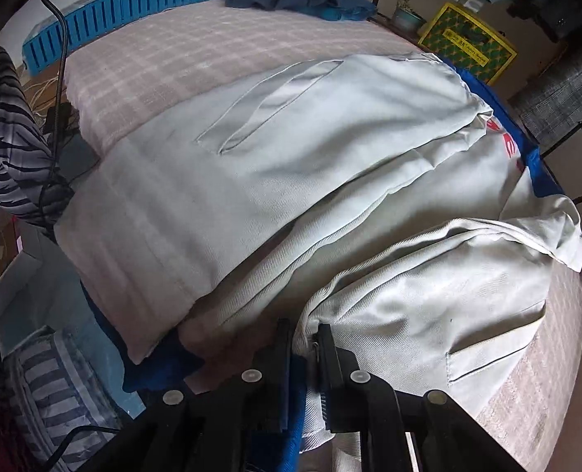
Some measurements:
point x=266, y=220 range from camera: 12.2 centimeters.
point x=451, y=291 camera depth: 13.7 centimeters.
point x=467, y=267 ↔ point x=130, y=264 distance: 20.3 centimeters.
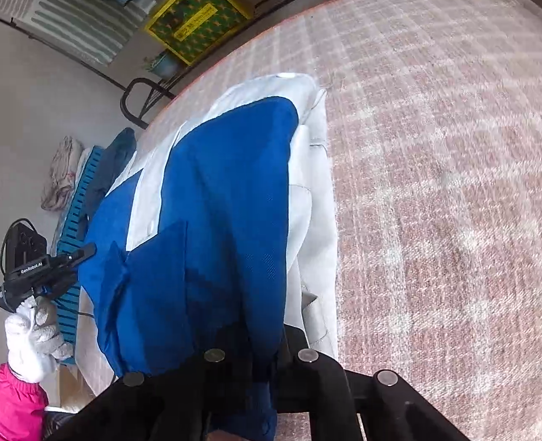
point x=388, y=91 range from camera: 19.3 centimeters.
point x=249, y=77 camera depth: 34.0 centimeters.
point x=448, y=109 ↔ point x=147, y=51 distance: 126.2 centimeters.
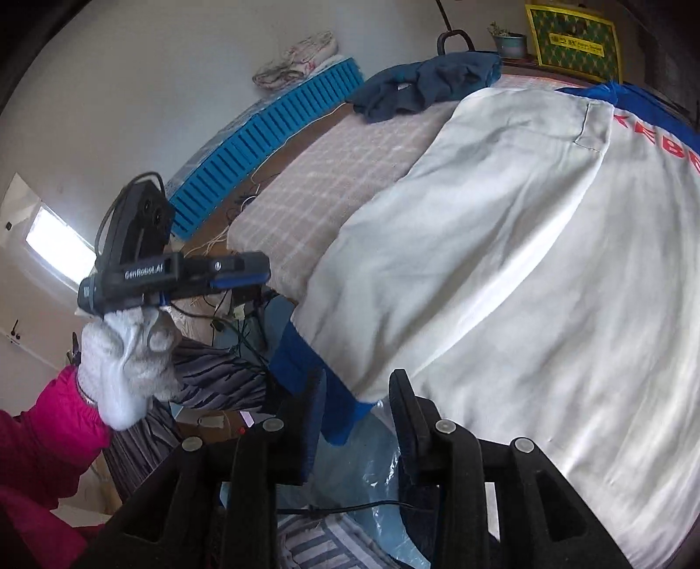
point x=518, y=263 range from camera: 18.4 centimeters.
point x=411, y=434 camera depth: 7.2 centimeters.
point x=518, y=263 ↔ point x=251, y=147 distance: 169.2 centimeters.
